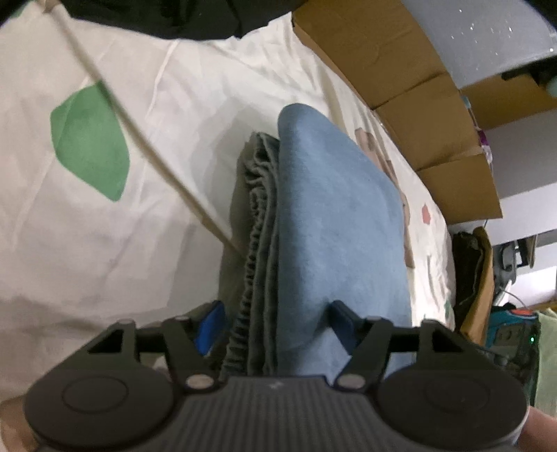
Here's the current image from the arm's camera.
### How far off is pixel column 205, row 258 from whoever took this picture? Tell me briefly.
That's 173 millimeters.

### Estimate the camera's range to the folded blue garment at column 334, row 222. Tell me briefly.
I'd say 175 millimeters.

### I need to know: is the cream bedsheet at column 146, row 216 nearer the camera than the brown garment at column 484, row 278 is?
yes

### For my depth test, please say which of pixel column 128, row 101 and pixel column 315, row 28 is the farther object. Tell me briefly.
Probably pixel column 315, row 28.

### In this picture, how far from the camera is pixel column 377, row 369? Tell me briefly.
About 66 millimeters from the camera.

